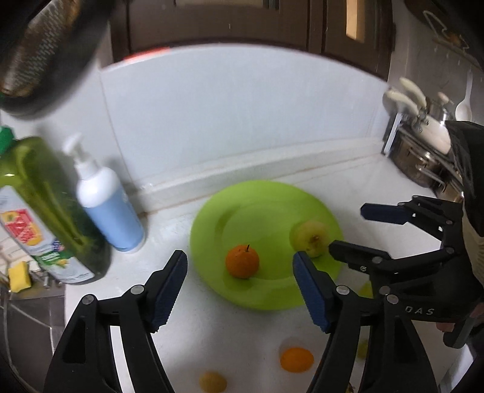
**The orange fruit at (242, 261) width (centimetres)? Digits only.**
3.9

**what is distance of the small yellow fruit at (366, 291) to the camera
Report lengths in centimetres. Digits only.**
16.9

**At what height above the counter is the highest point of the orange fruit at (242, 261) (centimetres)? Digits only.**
4.2

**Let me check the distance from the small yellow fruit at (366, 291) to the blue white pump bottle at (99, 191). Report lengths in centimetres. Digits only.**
32.9

